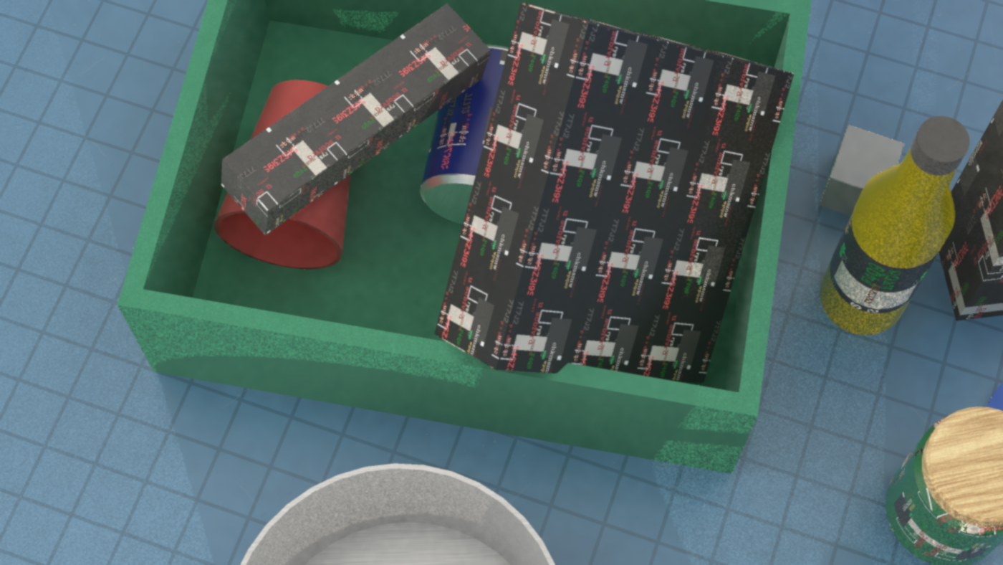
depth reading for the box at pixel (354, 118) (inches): 42.4
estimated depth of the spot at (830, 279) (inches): 44.6
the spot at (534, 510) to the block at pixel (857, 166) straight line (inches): 12.9
